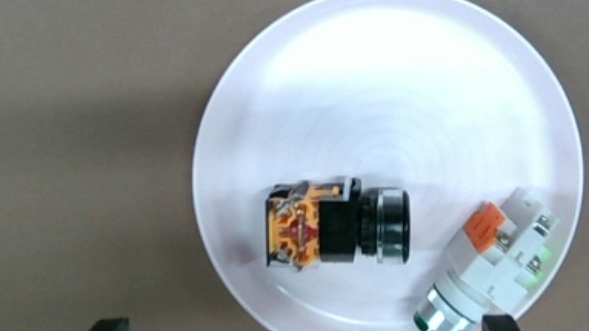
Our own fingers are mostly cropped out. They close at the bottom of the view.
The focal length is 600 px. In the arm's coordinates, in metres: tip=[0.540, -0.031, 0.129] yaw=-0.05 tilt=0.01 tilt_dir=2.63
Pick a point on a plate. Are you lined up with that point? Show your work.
Plate: pixel (386, 91)
Where the gripper would land: (321, 214)
Offset right in the image ≈ 0.032 m
Offset up in the image ≈ 0.054 m
Image right, in the arm's axes = (cos(yaw), sin(yaw)) = (cos(-0.05), sin(-0.05)) = (0.999, -0.050)
Image up, in the arm's axes = (-sin(yaw), cos(yaw)) = (0.050, 0.999)
Move = offset right × image right + offset up × image up = 0.032 × (0.999, -0.050) + 0.054 × (0.050, 0.999) = (0.035, 0.052) m
Target = tip + move = (0.540, -0.031) + (0.035, 0.052) = (0.575, 0.021) m
Length of the move = √(0.035² + 0.052²) = 0.063 m
Lined up (within 0.02 m)? 0.063 ≥ 0.02, so no
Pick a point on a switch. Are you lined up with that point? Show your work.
Switch: pixel (491, 267)
Where the gripper would land: (321, 214)
Offset right in the image ≈ 0.077 m
Offset up in the image ≈ -0.022 m
Image right, in the arm's axes = (cos(yaw), sin(yaw)) = (cos(-0.05), sin(-0.05)) = (0.999, -0.050)
Image up, in the arm's axes = (-sin(yaw), cos(yaw)) = (0.050, 0.999)
Move = offset right × image right + offset up × image up = 0.077 × (0.999, -0.050) + (-0.022) × (0.050, 0.999) = (0.076, -0.026) m
Target = tip + move = (0.540, -0.031) + (0.076, -0.026) = (0.616, -0.057) m
Length of the move = √(0.076² + (-0.026)²) = 0.080 m
Lined up (within 0.02 m)? 0.080 ≥ 0.02, so no
